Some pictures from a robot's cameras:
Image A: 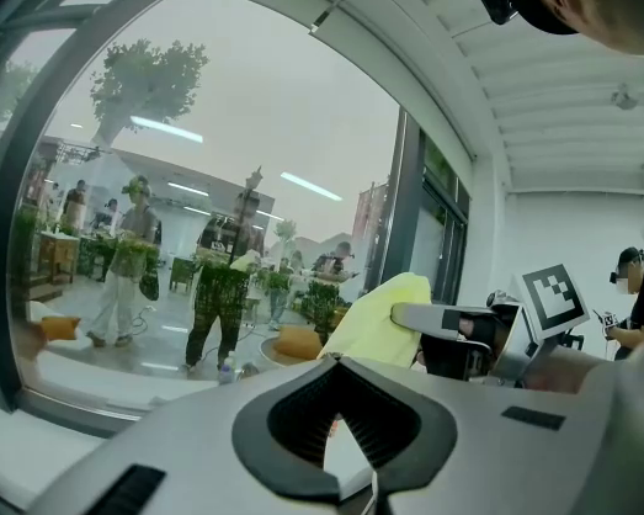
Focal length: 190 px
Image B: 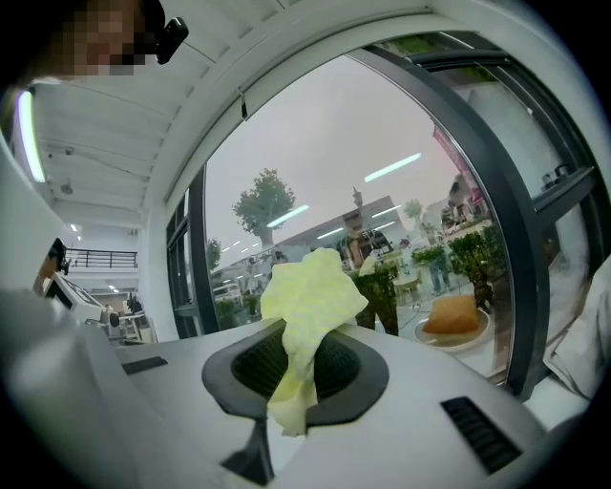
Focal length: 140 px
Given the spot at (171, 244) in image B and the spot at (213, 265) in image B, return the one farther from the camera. the spot at (171, 244) in image B
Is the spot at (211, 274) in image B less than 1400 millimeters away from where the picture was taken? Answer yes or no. yes
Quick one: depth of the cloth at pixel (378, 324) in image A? 174 millimeters
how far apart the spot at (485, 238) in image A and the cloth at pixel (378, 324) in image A 1682 millimeters
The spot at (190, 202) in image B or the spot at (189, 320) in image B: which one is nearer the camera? the spot at (190, 202) in image B
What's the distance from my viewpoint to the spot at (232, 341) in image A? 706 millimeters
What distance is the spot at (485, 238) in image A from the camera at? 1221 millimeters
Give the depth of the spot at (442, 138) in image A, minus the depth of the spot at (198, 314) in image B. 190 millimeters
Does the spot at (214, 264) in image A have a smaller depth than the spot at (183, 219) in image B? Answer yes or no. yes
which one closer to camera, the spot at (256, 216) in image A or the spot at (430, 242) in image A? the spot at (256, 216) in image A
